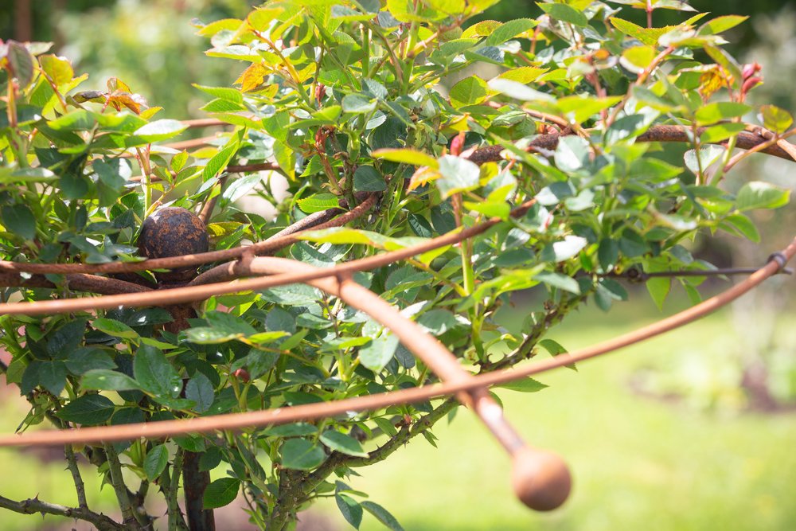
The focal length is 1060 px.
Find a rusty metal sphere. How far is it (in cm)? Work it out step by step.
Location: (173, 240)
Edges: (167, 206), (181, 281)
Span in the image = sqrt((181 - 167)**2 + (281 - 206)**2) = 76 px
Real span ~ 5.4 cm
Distance from the camera = focal length * real span / span in the image = 1060 * 5.4 / 76 = 75.3 cm
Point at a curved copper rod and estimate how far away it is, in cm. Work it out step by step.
Location: (527, 460)
Edges: (269, 257), (567, 493)
Span in the image = sqrt((567 - 269)**2 + (493 - 257)**2) = 380 px
Real span ~ 18.9 cm
Distance from the camera = focal length * real span / span in the image = 1060 * 18.9 / 380 = 52.7 cm
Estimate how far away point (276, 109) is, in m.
0.760
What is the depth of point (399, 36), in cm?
77.8
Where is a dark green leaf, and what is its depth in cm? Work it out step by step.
Location: (87, 410)
Edges: (56, 414), (115, 407)
Span in the image = sqrt((115 - 56)**2 + (414 - 407)**2) = 59 px
Real span ~ 4.0 cm
Distance from the camera = focal length * real span / span in the image = 1060 * 4.0 / 59 = 71.9 cm
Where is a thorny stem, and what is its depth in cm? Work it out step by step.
Location: (76, 476)
Edges: (67, 444), (86, 509)
Span in the image = sqrt((86 - 67)**2 + (509 - 444)**2) = 68 px
Real span ~ 4.9 cm
Distance from the camera = focal length * real span / span in the image = 1060 * 4.9 / 68 = 76.4 cm
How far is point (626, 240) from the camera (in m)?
0.633
